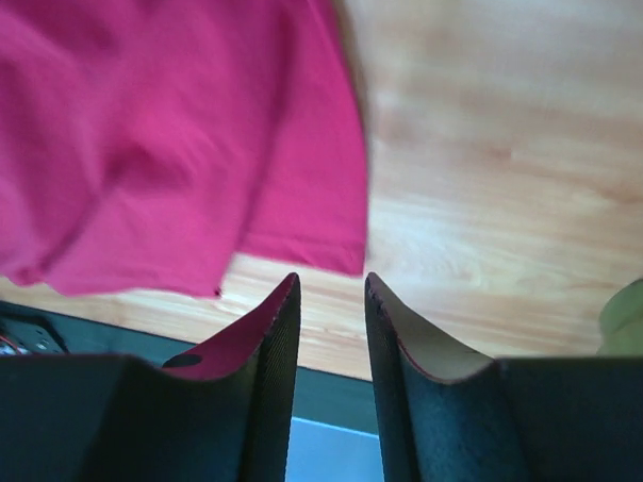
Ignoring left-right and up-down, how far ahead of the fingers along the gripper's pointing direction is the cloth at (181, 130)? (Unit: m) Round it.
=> 0.08
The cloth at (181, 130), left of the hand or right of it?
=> left
